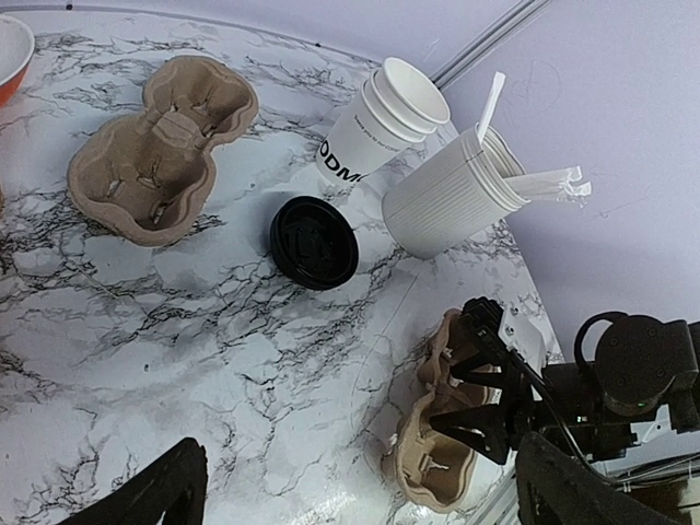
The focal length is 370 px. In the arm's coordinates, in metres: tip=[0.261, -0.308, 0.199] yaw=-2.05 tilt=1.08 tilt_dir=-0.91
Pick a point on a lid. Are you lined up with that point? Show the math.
Lid: pixel (315, 244)
Spot straight below the gripper: (199, 448)
Error right in the image ≈ 0.085 m
Error up in the image ≈ 0.195 m
Image right, in the arm's axes = (cos(yaw), sin(yaw)) = (cos(-2.05), sin(-2.05)) = (-0.461, -0.887)
Image up, in the arm's axes = (-sin(yaw), cos(yaw)) = (0.887, -0.461)
Move = error right × image right + error up × image up = 0.085 × (-0.461, -0.887) + 0.195 × (0.887, -0.461) = (0.134, -0.165) m
Target = tip + move = (0.261, -0.308) + (0.134, -0.165) = (0.395, -0.473) m
Distance to move = √(0.134² + (-0.165)²) = 0.213 m
Lined up (within 0.02 m)? 0.213 ≥ 0.02, so no
